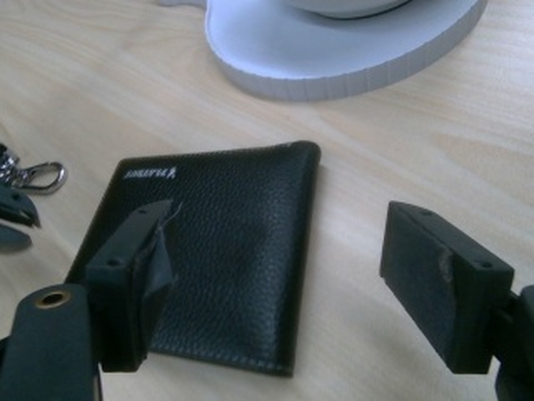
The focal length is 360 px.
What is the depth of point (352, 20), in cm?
20.0
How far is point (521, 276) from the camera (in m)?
0.127
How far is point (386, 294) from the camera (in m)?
0.139
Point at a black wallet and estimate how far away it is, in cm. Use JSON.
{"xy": [241, 191], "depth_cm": 16.6}
